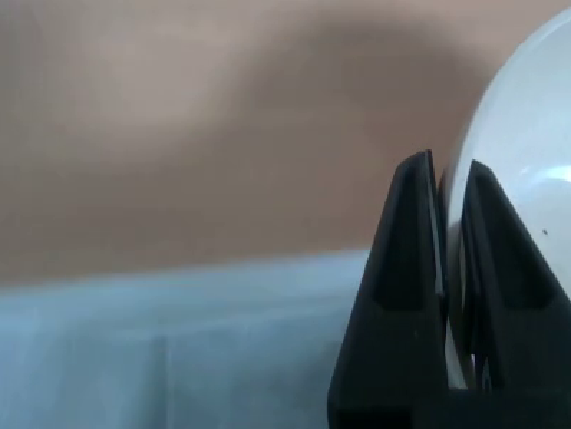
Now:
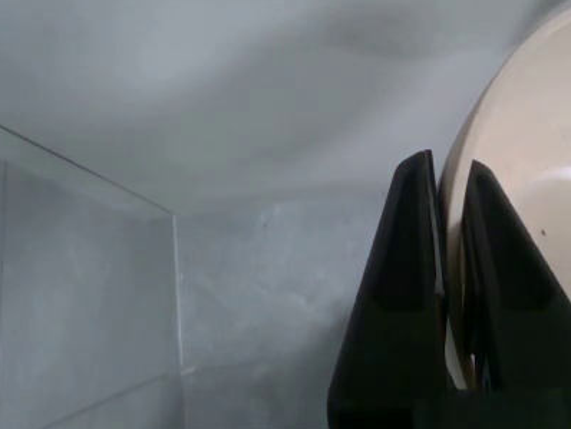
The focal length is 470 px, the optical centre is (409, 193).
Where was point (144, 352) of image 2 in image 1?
out of view
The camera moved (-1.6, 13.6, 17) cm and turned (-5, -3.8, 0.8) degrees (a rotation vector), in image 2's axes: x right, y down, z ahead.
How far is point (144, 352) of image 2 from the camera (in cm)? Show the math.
Match in image 1: out of view, so can't triangulate
Depth by eye ≈ 59.2 cm
